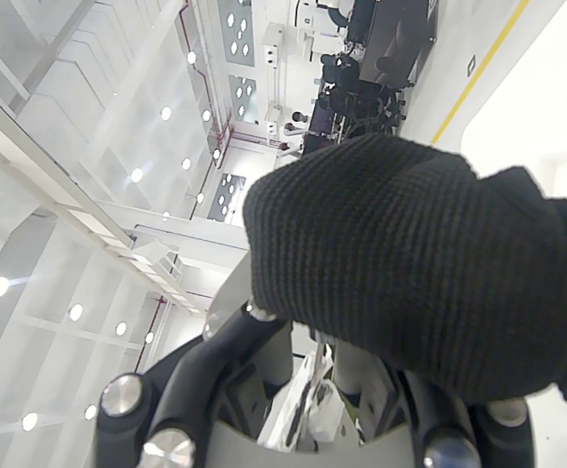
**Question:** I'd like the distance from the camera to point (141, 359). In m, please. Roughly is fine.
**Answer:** Point (141, 359) is at a depth of 7.4 m.

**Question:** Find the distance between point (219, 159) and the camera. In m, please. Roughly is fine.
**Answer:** Measured from the camera, point (219, 159) is 8.0 m away.

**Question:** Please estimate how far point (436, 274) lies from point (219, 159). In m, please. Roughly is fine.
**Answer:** The Euclidean distance from point (436, 274) to point (219, 159) measures 8.1 m.

